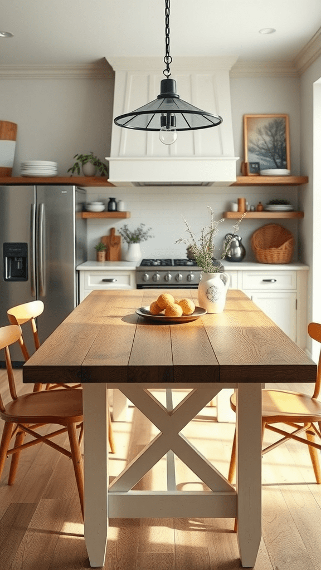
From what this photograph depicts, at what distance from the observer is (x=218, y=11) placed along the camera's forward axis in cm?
419

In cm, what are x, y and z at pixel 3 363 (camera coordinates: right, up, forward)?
(-150, -74, 525)

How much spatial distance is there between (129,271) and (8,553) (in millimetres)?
3246

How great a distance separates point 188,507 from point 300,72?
183 inches

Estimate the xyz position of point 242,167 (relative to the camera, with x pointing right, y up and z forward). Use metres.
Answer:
(0.84, 1.21, 5.67)

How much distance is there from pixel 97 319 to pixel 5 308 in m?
2.64

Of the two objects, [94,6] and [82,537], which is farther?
[94,6]

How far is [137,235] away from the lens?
576 cm

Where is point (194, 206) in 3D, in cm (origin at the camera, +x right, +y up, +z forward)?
(35, 82, 575)

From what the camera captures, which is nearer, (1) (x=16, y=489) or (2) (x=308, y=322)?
(1) (x=16, y=489)

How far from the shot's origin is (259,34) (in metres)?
4.67

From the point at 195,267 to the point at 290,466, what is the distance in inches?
93.6

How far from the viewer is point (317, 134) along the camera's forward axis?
16.8 feet

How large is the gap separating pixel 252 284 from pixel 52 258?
188 centimetres

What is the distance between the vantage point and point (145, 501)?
86.0 inches

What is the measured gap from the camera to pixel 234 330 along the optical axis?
2.49m

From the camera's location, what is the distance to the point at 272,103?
18.6ft

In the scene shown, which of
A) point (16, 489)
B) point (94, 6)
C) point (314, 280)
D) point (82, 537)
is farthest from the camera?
point (314, 280)

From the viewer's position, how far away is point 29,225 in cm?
507

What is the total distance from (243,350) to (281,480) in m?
1.13

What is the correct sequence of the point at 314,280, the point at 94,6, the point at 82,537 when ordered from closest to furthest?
the point at 82,537
the point at 94,6
the point at 314,280

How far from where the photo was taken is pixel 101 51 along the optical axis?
509 cm
